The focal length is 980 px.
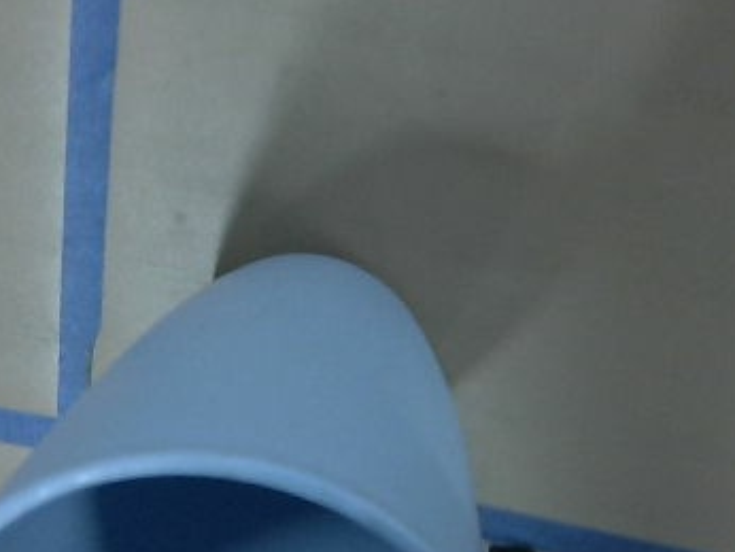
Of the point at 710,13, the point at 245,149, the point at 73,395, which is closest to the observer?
the point at 710,13

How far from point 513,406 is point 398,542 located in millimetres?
127

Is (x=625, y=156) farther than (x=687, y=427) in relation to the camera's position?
No

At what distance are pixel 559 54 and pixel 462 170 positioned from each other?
0.03 m

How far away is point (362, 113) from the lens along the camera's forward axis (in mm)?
223

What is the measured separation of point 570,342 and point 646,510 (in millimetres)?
50

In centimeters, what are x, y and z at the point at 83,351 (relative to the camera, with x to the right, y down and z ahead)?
(-7.2, 1.9, 25.2)

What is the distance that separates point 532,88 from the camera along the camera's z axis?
0.22 meters

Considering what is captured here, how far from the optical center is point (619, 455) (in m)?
0.24

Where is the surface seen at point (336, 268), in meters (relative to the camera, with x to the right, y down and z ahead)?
(-0.007, -0.002, 0.218)

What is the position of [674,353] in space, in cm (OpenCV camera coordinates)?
(7.3, 1.8, 23.2)

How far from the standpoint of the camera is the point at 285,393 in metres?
0.14

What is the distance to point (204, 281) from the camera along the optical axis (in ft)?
0.79

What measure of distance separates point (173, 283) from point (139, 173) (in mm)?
28

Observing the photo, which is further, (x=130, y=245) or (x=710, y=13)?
(x=130, y=245)

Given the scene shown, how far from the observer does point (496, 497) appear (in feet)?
0.83

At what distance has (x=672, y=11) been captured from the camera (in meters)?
0.21

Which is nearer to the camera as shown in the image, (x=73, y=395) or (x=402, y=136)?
(x=402, y=136)

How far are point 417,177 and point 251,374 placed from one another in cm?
9.9

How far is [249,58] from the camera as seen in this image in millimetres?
222

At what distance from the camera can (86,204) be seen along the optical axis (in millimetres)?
239

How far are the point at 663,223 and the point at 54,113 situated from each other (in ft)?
0.47

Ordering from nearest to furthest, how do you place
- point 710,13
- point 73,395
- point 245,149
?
point 710,13, point 245,149, point 73,395
